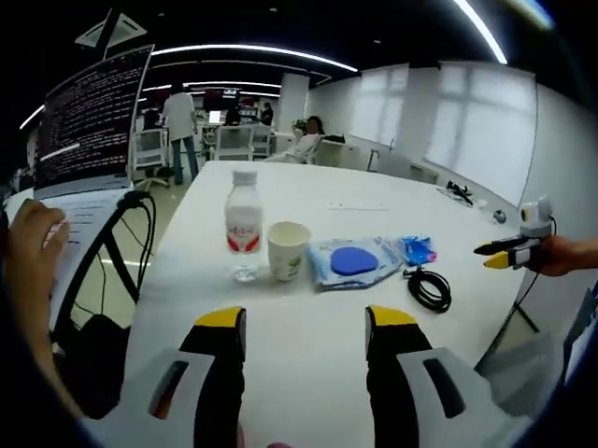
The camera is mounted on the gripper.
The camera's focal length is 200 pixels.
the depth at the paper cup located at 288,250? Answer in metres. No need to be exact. 0.28
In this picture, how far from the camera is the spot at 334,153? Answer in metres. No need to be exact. 3.43
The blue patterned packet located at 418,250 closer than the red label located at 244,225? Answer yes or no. No
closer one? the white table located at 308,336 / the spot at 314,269 white table located at 308,336
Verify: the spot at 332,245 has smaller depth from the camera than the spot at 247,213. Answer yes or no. No
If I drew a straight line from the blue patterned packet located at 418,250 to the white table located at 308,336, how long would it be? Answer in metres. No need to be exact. 0.38
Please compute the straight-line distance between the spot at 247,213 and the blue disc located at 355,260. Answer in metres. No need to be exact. 0.24
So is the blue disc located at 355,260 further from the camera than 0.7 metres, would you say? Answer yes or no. No
